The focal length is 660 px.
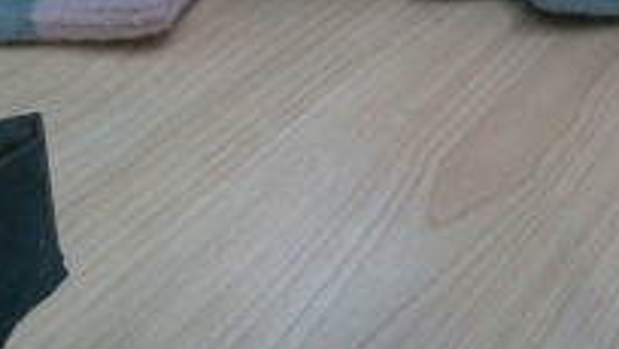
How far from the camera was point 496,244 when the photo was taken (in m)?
0.163

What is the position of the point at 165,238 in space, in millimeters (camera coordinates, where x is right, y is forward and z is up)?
(-36, 168, -16)

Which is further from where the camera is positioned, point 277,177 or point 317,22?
point 317,22

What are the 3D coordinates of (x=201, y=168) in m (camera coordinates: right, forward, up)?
(-0.030, 0.186, 0.002)

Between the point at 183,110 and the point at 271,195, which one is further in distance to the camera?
the point at 183,110

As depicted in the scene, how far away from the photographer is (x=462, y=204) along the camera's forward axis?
173 mm

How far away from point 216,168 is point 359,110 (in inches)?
1.88

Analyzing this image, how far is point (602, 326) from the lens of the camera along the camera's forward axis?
0.478 ft

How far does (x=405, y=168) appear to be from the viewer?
18.3cm

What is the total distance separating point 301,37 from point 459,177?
0.279 ft

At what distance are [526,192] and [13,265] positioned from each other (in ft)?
0.432

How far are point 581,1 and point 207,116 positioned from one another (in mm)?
136

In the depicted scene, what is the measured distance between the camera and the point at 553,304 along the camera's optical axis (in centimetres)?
15.0

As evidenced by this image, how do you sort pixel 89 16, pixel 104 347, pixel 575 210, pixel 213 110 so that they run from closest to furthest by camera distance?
pixel 104 347
pixel 575 210
pixel 213 110
pixel 89 16

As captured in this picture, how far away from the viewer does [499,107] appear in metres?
0.200

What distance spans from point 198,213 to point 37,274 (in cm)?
8.3

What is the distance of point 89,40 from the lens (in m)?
0.236

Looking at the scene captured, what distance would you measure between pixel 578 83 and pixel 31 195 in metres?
0.175

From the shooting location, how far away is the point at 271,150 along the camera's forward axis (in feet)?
0.625

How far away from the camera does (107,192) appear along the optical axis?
0.181m

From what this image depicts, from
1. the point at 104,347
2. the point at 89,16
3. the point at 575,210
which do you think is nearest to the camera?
the point at 104,347

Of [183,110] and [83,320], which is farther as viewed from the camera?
[183,110]

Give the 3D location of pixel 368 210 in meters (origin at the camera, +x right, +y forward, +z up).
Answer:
(0.015, 0.173, -0.009)
